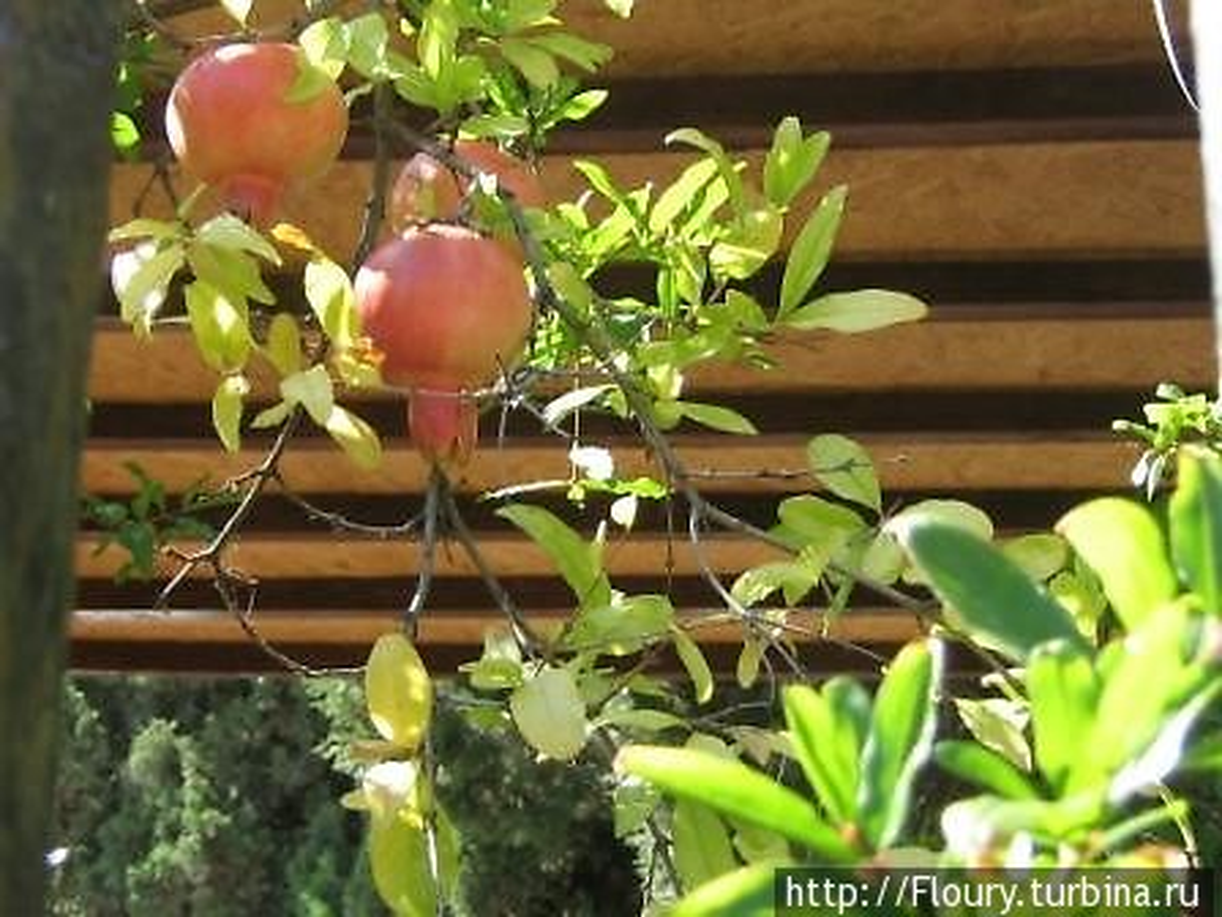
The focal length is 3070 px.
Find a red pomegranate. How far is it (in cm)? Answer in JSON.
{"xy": [443, 326], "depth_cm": 134.4}
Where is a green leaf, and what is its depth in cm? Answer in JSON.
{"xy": [735, 795], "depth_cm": 86.5}
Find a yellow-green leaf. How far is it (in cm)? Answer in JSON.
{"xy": [399, 691], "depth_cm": 131.9}
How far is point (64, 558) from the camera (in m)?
0.80
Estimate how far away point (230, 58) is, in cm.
140.0
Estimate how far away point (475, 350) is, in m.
1.36
